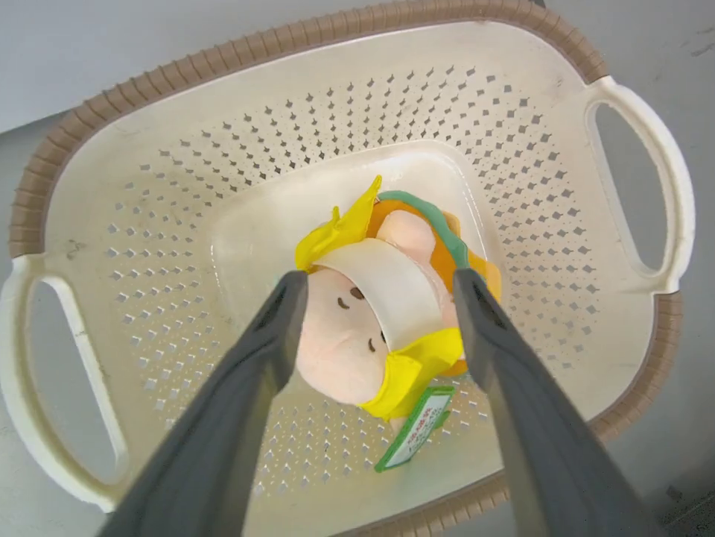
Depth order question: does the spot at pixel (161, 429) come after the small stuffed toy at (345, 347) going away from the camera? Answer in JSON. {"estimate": true}
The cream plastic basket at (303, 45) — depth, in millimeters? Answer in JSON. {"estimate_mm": 171}
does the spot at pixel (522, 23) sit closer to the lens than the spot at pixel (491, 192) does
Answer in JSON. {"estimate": true}
